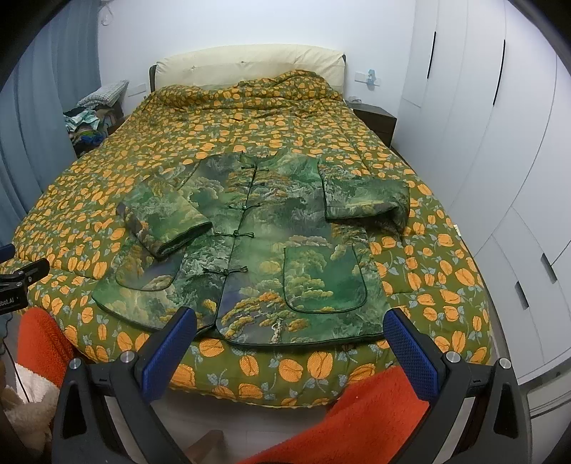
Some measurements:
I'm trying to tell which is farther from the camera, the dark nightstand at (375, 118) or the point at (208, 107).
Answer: the dark nightstand at (375, 118)
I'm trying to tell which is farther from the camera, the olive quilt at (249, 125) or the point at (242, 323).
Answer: the olive quilt at (249, 125)
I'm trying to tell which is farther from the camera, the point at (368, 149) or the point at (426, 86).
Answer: the point at (426, 86)
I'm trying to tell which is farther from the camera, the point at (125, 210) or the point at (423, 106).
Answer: the point at (423, 106)
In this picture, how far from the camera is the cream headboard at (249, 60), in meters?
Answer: 1.28 m
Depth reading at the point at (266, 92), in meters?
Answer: 1.28 m
